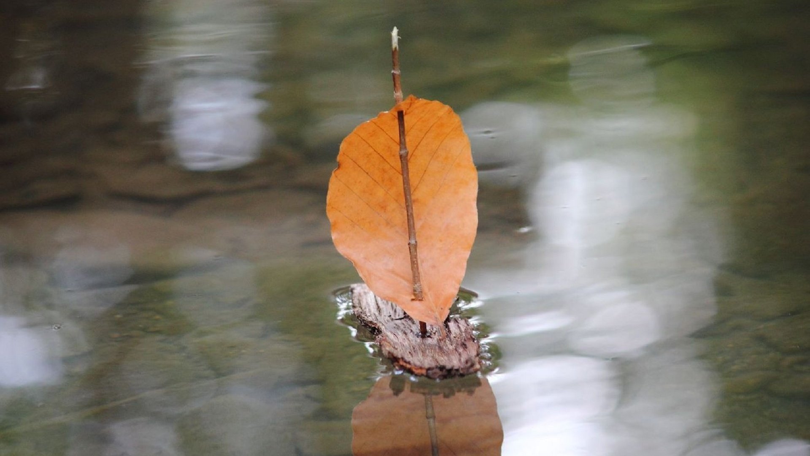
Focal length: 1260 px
[request] In this picture, how far from the camera is the piece of driftwood?
a. 50.3 in
b. 22.9 in
c. 110.6 in
[reply] b
[request] How far off is the thin twig located at (406,175) from whoever took this picture?
a. 7.0 in
b. 22.1 in
c. 12.4 in
[reply] b
[request] Report the point-to-point distance between the thin twig located at (406,175) and the piece of driftwood located at (415,345).
a. 4.8 in
b. 3.2 in
[reply] b
